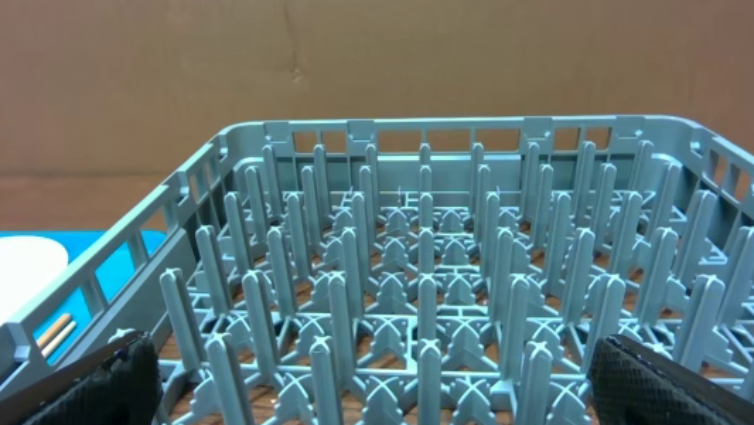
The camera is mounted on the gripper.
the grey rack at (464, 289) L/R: right
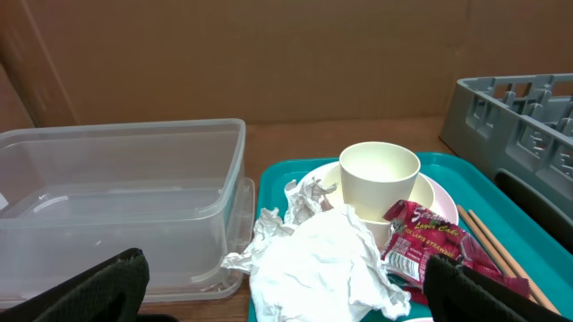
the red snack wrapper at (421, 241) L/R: right
